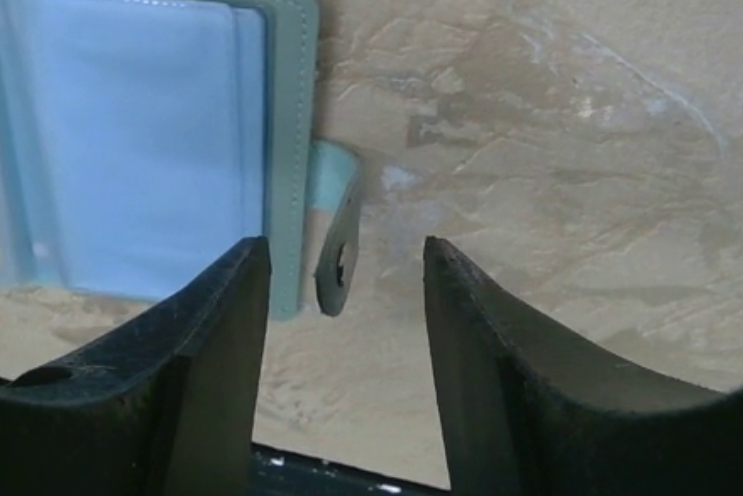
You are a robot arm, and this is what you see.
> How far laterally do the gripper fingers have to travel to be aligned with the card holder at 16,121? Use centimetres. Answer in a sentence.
The TCP must translate sideways to align with the card holder at 16,121, by 8.7 centimetres to the left.
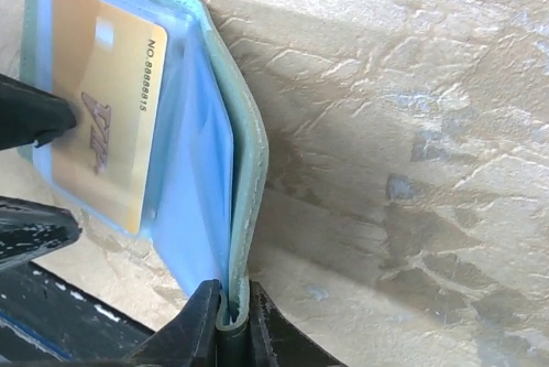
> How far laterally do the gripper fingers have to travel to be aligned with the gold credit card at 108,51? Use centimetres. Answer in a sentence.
The TCP must translate sideways to align with the gold credit card at 108,51, by 4.5 centimetres to the left.
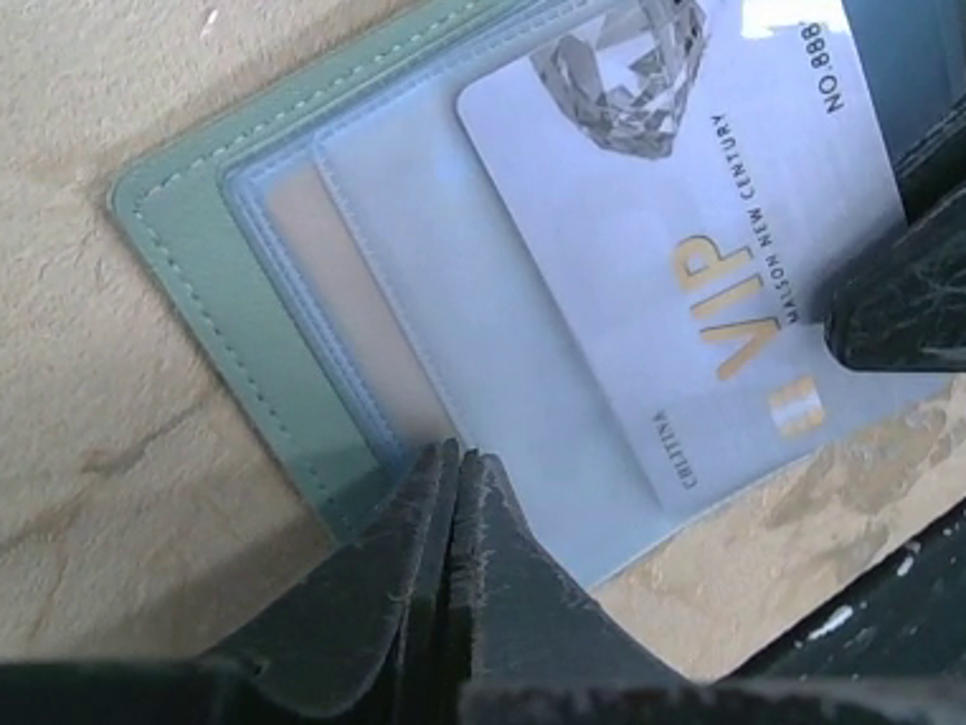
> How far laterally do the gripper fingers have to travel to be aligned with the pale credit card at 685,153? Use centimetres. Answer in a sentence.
The TCP must translate sideways to align with the pale credit card at 685,153, by 3.3 centimetres to the right.
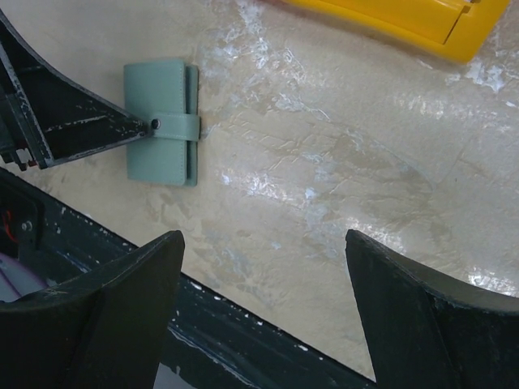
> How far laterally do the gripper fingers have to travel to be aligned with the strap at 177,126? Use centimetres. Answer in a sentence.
The TCP must translate sideways to align with the strap at 177,126, by 7.3 centimetres to the left.
